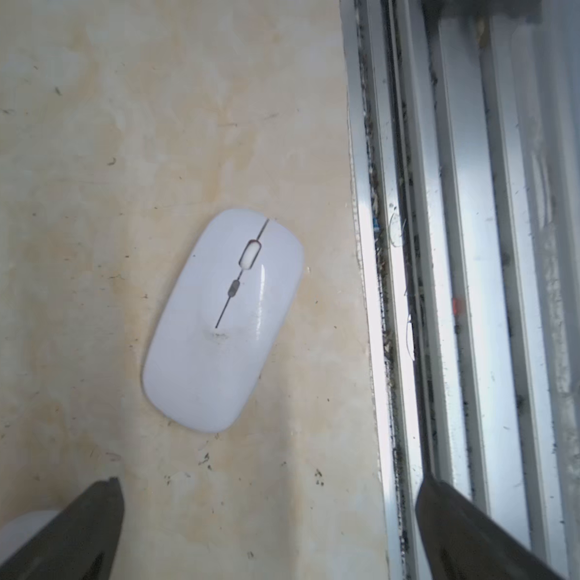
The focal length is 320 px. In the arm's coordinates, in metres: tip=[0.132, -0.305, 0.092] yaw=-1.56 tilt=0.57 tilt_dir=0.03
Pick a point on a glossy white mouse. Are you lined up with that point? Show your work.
Glossy white mouse: at (224, 321)
Where the gripper would land: (259, 419)
Offset right in the image: about -0.018 m
Offset up in the image: about 0.049 m
Image right, in the arm's axes = (cos(yaw), sin(yaw)) = (cos(-1.56), sin(-1.56)) = (0.011, -1.000)
Image up, in the arm's axes = (-sin(yaw), cos(yaw)) = (1.000, 0.011)
Move = offset right * image right + offset up * image up = -0.018 * (0.011, -1.000) + 0.049 * (1.000, 0.011) = (0.049, 0.019) m
Goal = tip + move = (0.132, -0.305) + (0.049, 0.019) = (0.181, -0.286) m
Distance to move = sqrt(0.049^2 + 0.019^2) = 0.053 m
Lined up (within 0.02 m)? 0.053 >= 0.02, so no
